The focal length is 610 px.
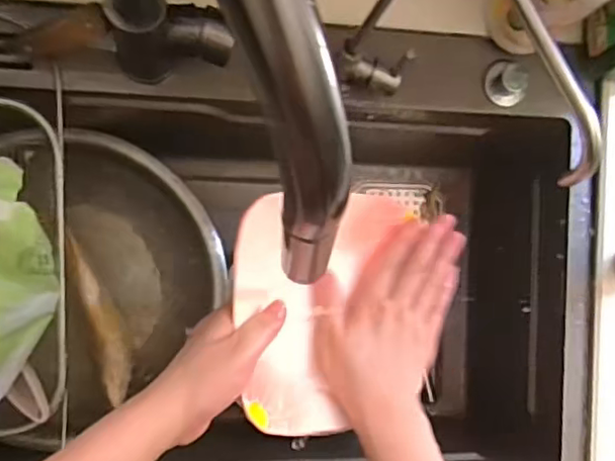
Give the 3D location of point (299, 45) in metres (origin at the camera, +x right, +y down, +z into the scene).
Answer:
(-0.003, -0.056, 0.198)

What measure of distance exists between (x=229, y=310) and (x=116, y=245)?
12.38 inches

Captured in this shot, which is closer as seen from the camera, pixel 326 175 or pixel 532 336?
pixel 326 175

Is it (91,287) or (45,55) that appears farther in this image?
(91,287)

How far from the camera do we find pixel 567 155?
0.632 metres

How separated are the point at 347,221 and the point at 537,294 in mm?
267

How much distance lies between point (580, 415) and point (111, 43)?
0.558 metres

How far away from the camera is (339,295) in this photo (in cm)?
50.3

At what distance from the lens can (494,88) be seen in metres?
0.616

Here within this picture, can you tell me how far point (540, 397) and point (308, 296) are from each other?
316mm

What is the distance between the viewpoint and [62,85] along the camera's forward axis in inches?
21.78

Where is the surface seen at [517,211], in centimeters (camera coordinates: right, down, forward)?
(23.1, -1.7, 68.8)

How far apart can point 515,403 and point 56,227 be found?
51.5 centimetres

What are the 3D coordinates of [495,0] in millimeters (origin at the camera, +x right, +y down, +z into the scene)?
(170, -206, 593)

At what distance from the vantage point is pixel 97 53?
0.540 meters

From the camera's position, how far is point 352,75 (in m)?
0.558

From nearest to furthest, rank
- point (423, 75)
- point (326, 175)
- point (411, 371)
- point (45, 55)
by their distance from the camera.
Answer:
point (326, 175) → point (411, 371) → point (45, 55) → point (423, 75)

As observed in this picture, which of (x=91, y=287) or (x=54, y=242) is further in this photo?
(x=91, y=287)

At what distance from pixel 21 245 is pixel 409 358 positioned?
12.38 inches

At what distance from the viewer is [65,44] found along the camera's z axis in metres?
0.530

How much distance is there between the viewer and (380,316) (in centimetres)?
49.9

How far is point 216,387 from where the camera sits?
40.0 centimetres

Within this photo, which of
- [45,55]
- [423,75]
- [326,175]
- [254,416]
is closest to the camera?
[326,175]
